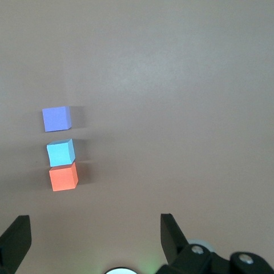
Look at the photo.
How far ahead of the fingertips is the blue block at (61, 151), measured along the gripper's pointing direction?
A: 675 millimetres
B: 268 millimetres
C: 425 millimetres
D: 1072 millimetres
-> C
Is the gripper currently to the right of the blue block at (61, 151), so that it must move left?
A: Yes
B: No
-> A
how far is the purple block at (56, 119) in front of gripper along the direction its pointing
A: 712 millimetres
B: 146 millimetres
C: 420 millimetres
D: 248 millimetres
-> C
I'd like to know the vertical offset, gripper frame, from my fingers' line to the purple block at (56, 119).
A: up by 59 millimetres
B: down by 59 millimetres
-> A
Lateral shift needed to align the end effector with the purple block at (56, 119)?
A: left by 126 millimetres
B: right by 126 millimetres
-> A
